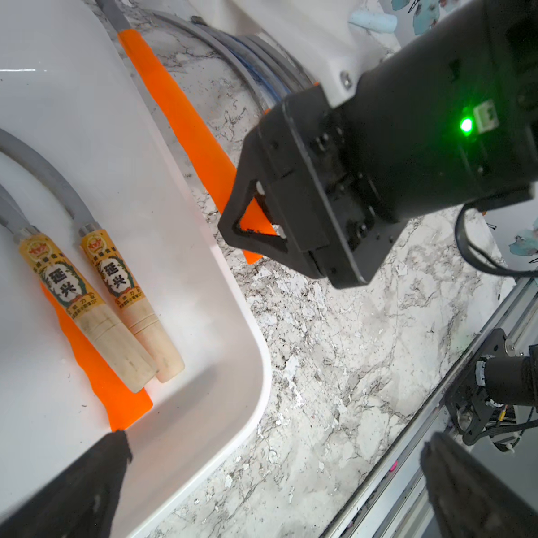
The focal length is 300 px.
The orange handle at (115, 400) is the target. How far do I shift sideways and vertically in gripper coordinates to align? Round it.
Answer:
left: 12 cm, then down: 9 cm
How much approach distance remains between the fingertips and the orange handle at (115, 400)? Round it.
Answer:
10 cm
